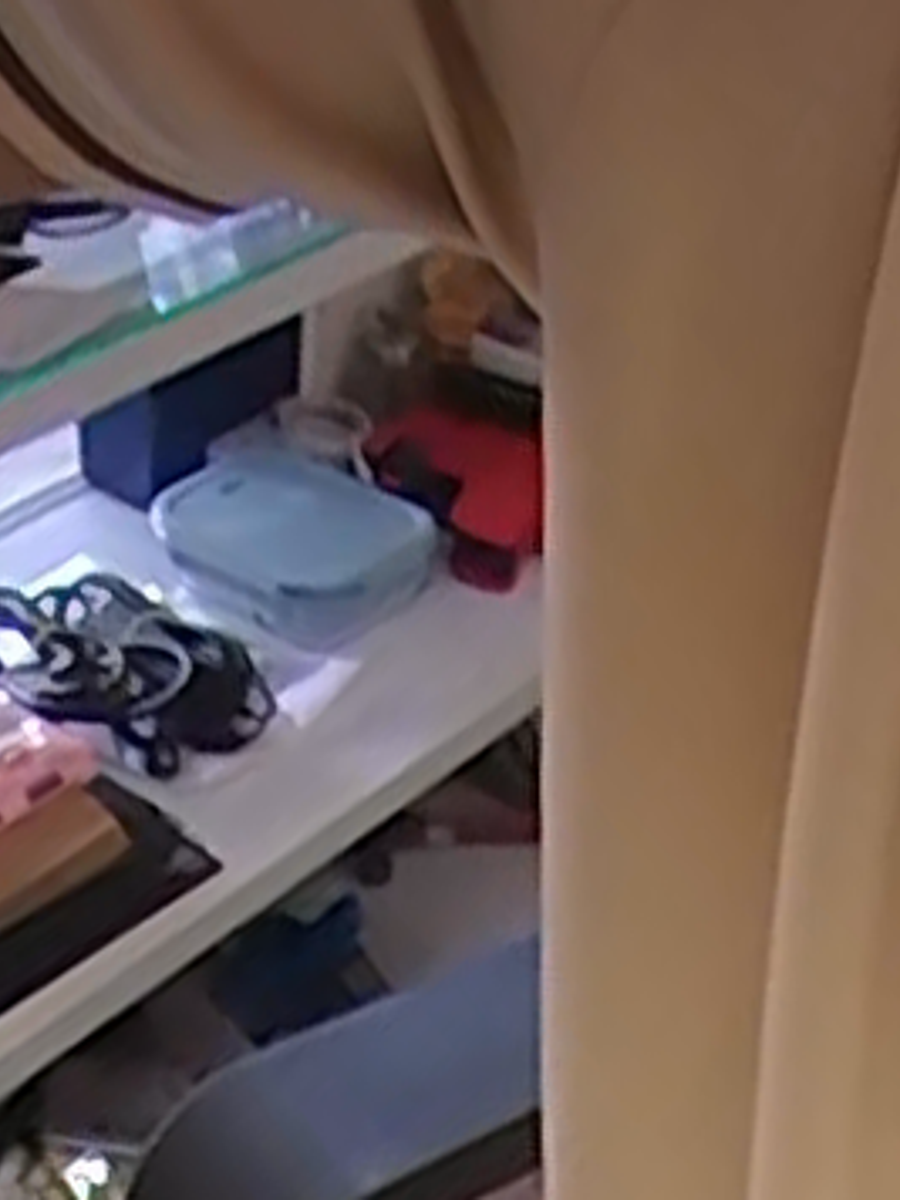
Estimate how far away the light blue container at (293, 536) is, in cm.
135.1
